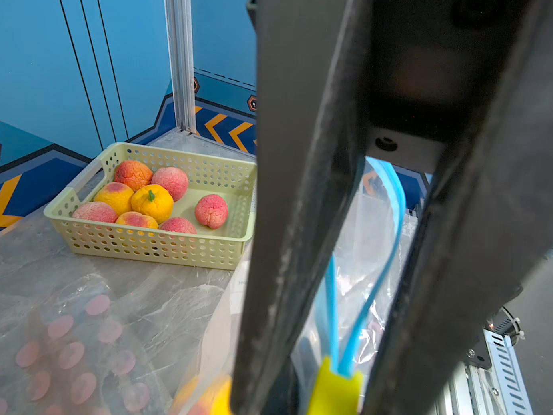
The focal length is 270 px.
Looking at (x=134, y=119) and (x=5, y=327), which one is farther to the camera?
(x=134, y=119)

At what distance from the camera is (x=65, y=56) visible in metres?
0.503

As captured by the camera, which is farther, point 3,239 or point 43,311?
point 3,239

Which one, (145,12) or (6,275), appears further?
(145,12)

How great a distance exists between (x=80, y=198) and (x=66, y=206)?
1.21 inches

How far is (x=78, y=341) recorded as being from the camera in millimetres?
350

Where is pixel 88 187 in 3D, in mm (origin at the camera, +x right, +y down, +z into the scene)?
(-319, -34, 488)

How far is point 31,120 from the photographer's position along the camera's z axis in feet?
1.607

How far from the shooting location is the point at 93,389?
330 millimetres

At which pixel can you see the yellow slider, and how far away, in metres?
(330,401), 0.063 metres

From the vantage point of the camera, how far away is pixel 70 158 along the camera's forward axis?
57.7cm

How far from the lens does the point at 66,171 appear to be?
577mm

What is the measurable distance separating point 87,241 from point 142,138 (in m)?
0.378

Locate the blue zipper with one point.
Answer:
(401, 211)

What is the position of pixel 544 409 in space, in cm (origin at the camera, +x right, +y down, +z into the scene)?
(39.6, 27.8, 37.1)

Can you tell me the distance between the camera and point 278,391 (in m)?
0.071

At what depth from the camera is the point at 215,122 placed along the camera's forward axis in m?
0.832

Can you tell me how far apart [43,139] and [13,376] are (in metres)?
0.368

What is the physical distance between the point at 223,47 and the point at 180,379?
0.684m
